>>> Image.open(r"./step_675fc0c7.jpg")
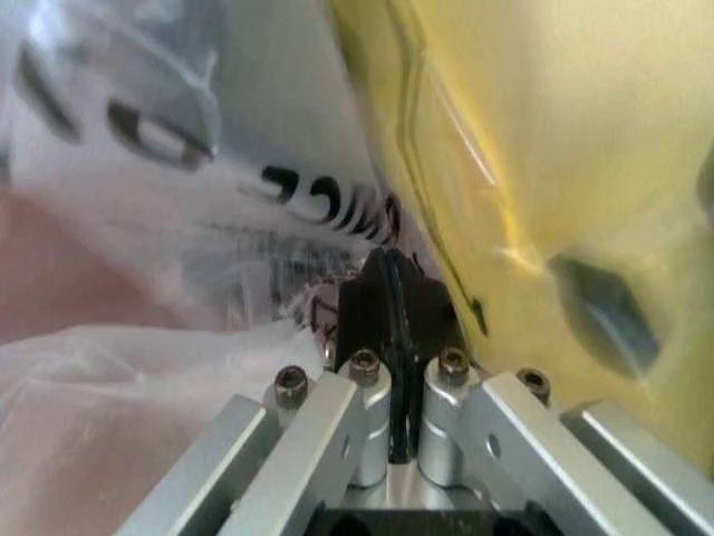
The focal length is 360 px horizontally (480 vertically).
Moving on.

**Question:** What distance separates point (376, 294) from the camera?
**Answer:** 11.5 cm

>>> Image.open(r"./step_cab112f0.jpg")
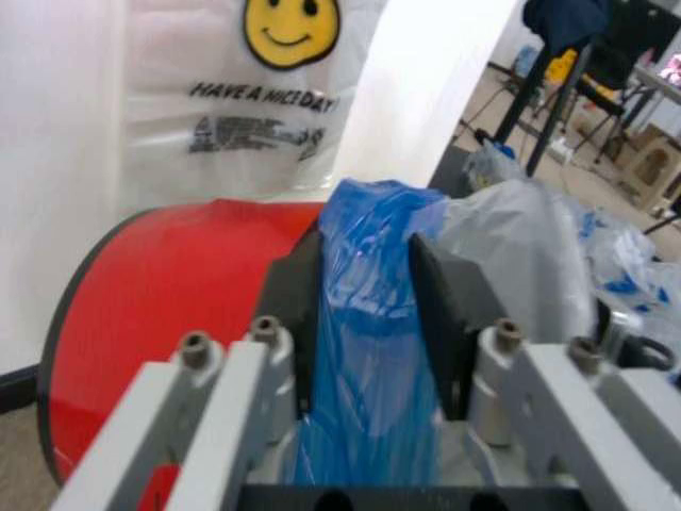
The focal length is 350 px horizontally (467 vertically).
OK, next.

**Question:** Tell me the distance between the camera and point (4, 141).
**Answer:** 27.9 cm

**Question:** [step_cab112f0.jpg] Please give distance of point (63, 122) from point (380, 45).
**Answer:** 37.7 cm

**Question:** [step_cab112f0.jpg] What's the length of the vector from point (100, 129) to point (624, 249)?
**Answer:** 123.7 cm

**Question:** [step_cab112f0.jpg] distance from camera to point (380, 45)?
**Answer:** 48.3 cm

